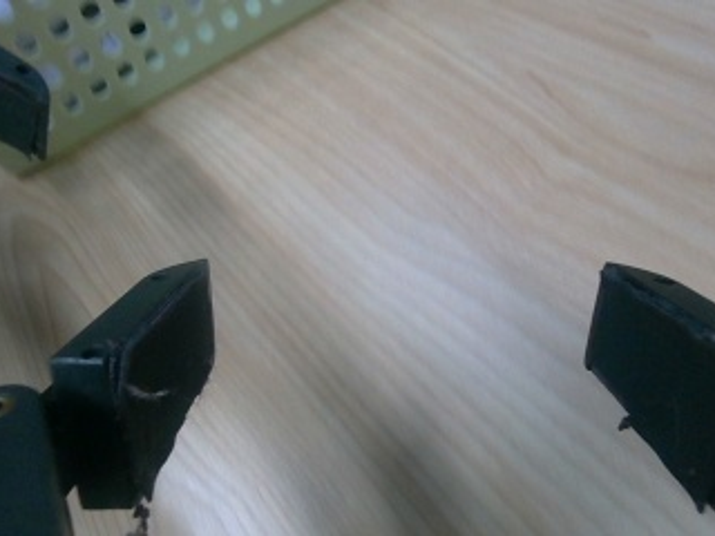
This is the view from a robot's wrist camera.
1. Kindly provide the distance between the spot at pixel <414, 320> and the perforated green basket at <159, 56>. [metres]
0.187
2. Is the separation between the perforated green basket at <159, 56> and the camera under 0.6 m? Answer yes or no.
Yes
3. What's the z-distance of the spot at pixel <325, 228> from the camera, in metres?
0.196
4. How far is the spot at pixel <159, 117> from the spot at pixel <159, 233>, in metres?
0.078
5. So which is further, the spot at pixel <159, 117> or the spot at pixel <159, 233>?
spot at pixel <159, 117>
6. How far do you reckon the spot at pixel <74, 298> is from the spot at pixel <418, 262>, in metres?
0.138
